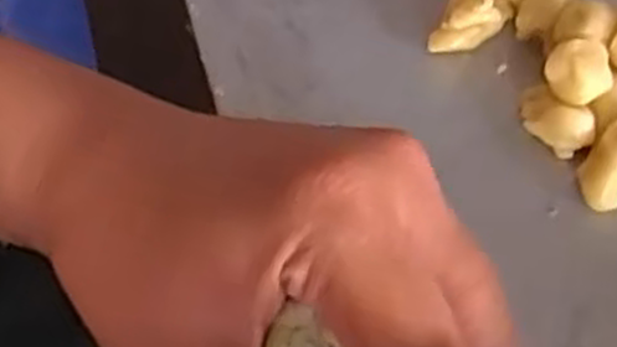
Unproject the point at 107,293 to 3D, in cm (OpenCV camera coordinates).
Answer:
(-4.7, 2.8, 23.5)

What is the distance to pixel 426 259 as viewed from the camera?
21.4 cm

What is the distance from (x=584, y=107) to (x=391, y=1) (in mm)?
88

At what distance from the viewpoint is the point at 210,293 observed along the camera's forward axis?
0.716ft

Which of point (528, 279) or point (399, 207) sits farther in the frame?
point (528, 279)

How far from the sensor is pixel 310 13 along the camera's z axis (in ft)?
1.157

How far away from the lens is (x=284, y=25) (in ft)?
1.150

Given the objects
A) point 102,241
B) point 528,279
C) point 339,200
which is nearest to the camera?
point 339,200

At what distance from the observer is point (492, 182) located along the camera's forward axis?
0.313m

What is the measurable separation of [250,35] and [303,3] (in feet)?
0.080

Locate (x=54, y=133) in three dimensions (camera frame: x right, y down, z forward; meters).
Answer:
(-0.065, -0.011, 0.258)

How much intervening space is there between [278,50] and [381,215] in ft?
0.484

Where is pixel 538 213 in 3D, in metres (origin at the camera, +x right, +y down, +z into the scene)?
(0.074, 0.013, 0.302)

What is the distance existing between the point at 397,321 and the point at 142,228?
67 millimetres

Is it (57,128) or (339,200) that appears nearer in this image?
(339,200)

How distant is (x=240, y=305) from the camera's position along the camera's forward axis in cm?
21.5

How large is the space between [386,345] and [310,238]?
28 mm

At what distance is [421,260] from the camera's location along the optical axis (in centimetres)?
21.3

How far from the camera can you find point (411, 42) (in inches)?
13.34

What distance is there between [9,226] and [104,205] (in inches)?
1.27

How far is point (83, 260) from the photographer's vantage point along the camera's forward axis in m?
0.238

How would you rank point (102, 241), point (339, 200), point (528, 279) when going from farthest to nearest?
point (528, 279)
point (102, 241)
point (339, 200)

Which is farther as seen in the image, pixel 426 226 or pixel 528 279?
pixel 528 279
